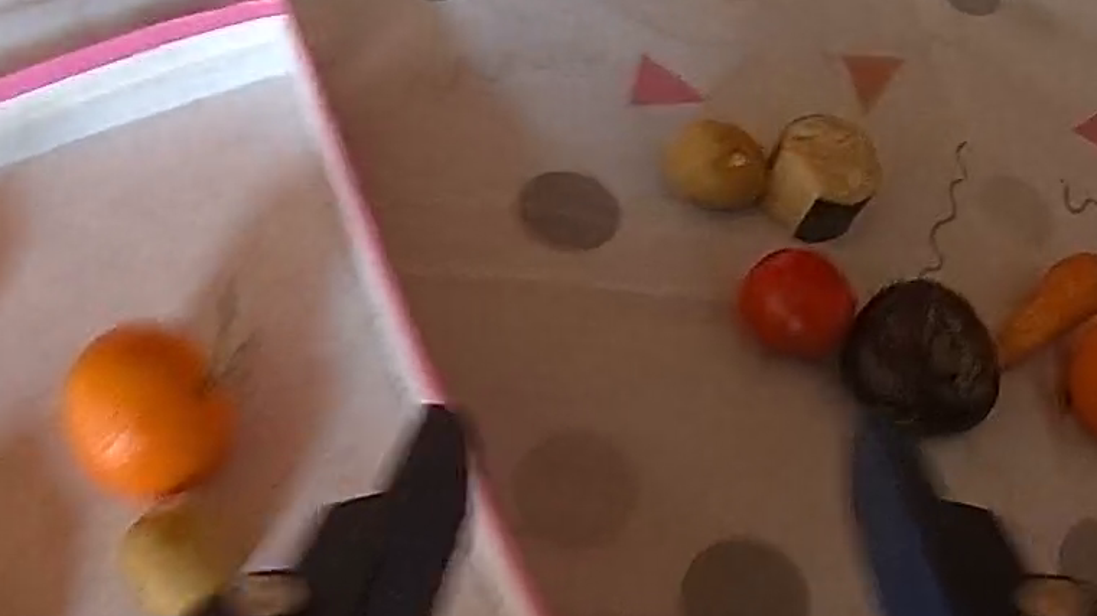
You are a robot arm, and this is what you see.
In this photo, the way the dark lumpy fruit near (917,355) must go, left or right, to reach the small pale round fruit near (716,166) is left.
Vertical direction of the dark lumpy fruit near (917,355) from the small pale round fruit near (716,166) in the frame: down
